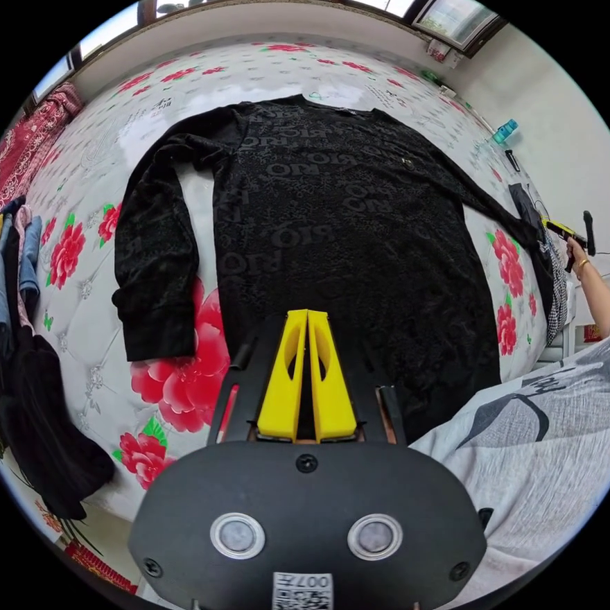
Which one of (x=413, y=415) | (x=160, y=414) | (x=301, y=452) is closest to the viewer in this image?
(x=301, y=452)

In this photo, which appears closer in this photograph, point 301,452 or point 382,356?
point 301,452

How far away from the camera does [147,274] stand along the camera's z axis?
18.5 cm

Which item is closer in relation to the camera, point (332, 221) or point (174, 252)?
point (174, 252)

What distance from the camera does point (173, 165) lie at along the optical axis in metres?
0.225

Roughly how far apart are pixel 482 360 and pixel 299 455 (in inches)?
15.52

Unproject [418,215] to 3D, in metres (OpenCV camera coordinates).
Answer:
(0.193, -0.155, 0.280)

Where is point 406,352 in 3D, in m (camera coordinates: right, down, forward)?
(0.138, 0.064, 0.238)

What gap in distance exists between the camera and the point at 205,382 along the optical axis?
0.200 metres

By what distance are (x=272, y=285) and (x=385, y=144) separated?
381 millimetres

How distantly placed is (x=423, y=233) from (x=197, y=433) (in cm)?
44.0

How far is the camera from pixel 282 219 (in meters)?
0.240

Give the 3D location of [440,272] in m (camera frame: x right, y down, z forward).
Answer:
(0.220, -0.054, 0.269)

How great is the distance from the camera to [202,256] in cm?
22.2

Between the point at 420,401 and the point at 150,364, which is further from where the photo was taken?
the point at 420,401

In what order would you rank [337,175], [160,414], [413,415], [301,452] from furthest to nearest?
[337,175]
[413,415]
[160,414]
[301,452]

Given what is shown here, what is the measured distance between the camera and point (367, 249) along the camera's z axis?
0.252m

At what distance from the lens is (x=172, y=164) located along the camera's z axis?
221mm

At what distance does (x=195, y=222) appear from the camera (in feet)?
0.745

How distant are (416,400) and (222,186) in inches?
16.02

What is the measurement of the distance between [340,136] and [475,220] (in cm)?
36.0

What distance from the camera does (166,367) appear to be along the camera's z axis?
0.639 ft

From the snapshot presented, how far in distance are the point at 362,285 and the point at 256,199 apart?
0.602ft
